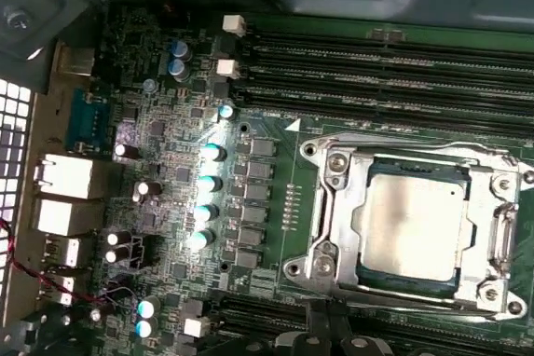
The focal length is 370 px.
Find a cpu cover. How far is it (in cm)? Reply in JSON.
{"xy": [337, 195], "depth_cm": 16.2}
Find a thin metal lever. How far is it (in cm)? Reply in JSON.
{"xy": [393, 143], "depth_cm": 16.2}
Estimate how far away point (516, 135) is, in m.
0.16
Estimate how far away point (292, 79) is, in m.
0.17
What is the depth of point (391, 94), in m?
0.17
